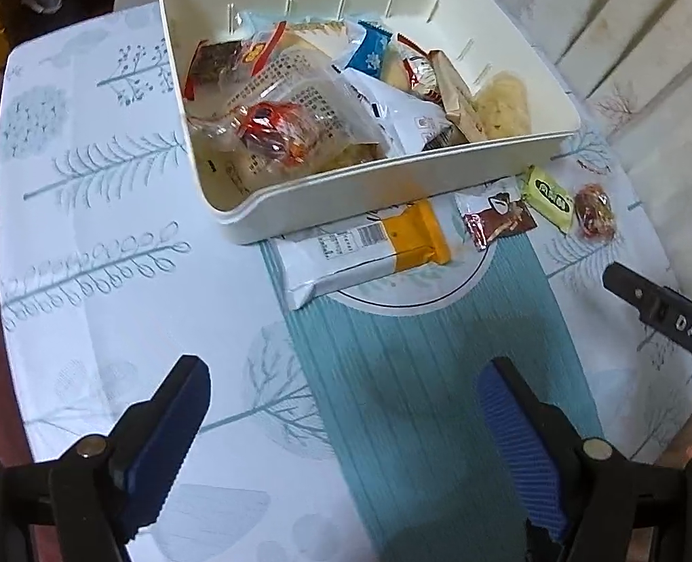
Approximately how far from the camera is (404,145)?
0.274 m

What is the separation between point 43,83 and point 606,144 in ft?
2.125

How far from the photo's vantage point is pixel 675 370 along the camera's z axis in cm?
36.3

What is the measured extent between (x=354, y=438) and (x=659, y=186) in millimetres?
445

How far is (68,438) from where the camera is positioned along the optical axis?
0.228 m

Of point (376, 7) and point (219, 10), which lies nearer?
point (219, 10)

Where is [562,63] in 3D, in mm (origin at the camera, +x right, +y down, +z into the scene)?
(294, -287, 453)

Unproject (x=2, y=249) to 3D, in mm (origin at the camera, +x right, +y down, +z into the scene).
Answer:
(-275, -20, 251)

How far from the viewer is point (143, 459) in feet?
0.240

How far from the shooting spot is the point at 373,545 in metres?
0.255

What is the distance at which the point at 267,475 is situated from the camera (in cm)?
25.5

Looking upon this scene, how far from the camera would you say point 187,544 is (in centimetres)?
22.7

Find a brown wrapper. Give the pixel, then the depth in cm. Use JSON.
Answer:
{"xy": [499, 218], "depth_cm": 34.2}

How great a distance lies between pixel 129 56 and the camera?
0.327 m

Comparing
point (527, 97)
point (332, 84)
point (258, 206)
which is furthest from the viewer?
point (527, 97)

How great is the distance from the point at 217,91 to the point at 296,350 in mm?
218

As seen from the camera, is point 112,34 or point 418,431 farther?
point 112,34

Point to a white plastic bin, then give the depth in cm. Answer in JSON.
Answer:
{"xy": [411, 195], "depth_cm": 31.2}

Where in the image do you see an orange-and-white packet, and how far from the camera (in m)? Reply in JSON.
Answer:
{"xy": [363, 256], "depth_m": 0.298}

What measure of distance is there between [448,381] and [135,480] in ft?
0.872
